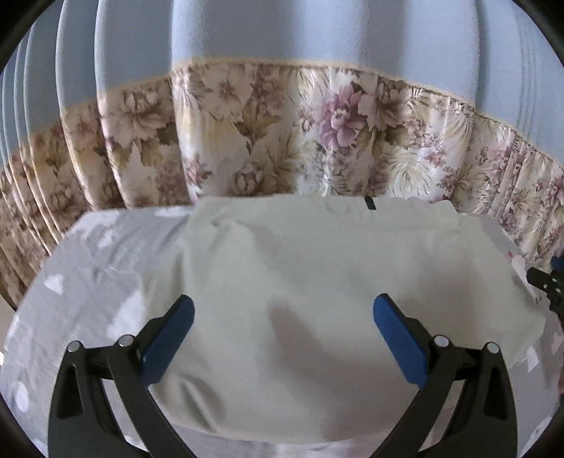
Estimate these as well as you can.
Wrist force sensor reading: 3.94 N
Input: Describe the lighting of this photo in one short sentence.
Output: The scene is brightly lit, with soft shadows on the fabric.
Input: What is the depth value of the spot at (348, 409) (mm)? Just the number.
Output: 119
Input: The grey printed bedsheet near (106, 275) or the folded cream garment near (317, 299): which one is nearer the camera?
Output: folded cream garment
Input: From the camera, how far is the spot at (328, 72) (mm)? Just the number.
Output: 286
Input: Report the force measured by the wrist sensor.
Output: The wrist sensor measured a force of 3.94 N.
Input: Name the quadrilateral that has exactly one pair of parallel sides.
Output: A trapezoid (trapezium in British English)
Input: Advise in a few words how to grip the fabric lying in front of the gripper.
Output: Pinch an edge gently, avoid snagging
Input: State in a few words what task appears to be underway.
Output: Folding or handling a cloth item
